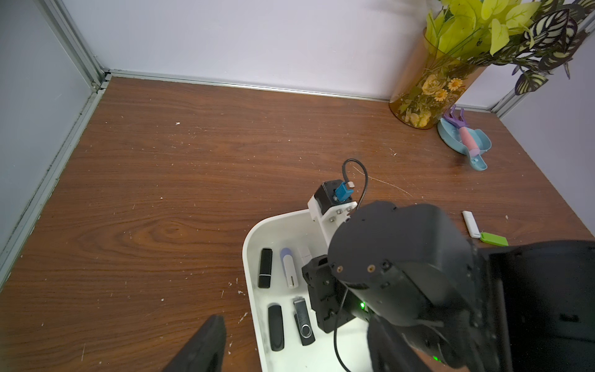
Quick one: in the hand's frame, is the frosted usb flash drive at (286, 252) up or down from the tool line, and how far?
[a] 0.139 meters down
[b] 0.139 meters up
[a]
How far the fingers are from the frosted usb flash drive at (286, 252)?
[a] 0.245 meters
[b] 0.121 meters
[a]
